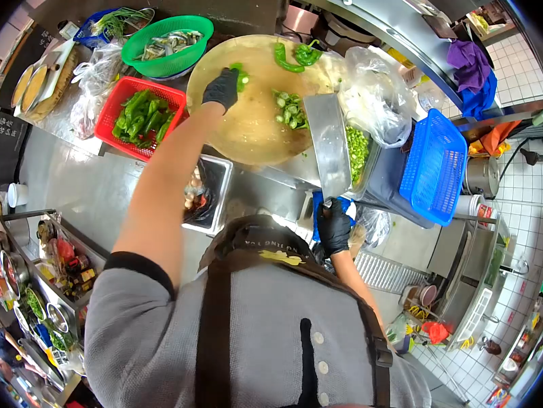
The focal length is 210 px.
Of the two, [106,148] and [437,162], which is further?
[437,162]

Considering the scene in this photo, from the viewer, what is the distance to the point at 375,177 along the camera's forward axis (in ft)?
2.288

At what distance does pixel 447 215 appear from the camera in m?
0.666

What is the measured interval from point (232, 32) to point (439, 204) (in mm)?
1114

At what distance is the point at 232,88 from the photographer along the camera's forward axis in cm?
42.0

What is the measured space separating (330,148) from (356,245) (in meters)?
1.188

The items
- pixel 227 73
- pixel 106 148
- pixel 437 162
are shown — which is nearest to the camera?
pixel 227 73

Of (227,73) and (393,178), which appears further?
(393,178)

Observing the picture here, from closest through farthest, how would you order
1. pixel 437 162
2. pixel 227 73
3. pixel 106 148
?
pixel 227 73 → pixel 106 148 → pixel 437 162

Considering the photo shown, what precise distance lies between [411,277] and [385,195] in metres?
1.902

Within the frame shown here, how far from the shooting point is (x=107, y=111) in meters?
0.498

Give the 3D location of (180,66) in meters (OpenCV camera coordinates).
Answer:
(-0.290, -0.445, 0.521)

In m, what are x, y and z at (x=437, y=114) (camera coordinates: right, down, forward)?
(0.646, -0.351, 0.564)

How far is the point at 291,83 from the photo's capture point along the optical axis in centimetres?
55.4

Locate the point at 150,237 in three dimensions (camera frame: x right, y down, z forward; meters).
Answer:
(-0.146, 0.039, 0.220)

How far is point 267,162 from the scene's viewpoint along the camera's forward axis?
0.585m

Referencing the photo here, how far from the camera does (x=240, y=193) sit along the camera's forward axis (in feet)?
4.701

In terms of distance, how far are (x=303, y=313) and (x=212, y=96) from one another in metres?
0.440

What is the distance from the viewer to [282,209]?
60.04 inches

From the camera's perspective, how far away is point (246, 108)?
0.542 meters

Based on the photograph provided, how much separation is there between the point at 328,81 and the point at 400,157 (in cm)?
40.6

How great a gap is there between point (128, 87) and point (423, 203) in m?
1.243
